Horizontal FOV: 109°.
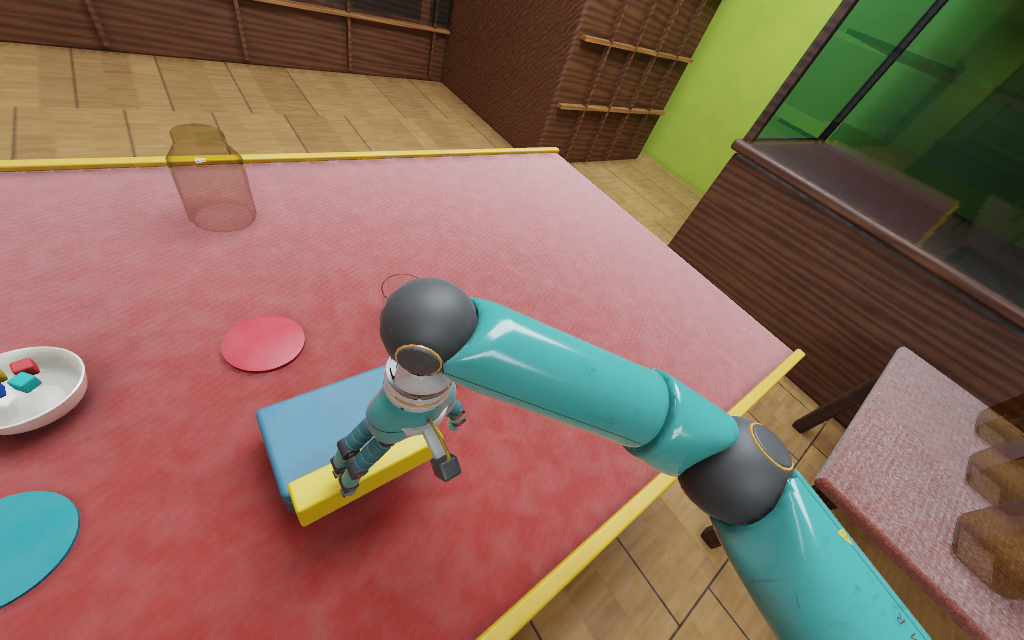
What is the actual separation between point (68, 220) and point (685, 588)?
193.4 cm

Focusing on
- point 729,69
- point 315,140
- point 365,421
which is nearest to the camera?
point 365,421

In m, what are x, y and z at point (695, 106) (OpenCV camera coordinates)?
(1.868, -2.173, 3.784)

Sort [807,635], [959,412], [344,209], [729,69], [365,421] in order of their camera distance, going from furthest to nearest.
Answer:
[729,69] → [959,412] → [344,209] → [365,421] → [807,635]

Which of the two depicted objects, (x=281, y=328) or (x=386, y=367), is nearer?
(x=386, y=367)

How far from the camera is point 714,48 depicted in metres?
3.519

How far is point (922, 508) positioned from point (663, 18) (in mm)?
3423

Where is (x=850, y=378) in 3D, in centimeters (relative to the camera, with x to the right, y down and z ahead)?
(183.6, 31.7, 201.6)

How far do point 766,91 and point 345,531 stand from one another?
440.4 centimetres

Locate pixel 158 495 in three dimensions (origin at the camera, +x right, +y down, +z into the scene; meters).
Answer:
(-0.445, 0.221, 0.468)

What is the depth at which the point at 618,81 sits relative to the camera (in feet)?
10.057

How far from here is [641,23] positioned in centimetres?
281.0

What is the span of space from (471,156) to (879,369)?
7.465 ft

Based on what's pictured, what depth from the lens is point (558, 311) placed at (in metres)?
0.907

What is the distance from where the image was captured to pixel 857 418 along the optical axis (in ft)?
4.030

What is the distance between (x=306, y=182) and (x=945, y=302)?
2.591 metres

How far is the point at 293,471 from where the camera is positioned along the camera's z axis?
456mm

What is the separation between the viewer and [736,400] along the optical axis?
2.873 feet

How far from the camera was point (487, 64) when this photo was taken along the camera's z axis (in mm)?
3336

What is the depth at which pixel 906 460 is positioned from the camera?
3.759 feet

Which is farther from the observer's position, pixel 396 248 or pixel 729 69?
pixel 729 69

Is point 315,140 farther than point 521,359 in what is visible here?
Yes

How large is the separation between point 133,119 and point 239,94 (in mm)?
727
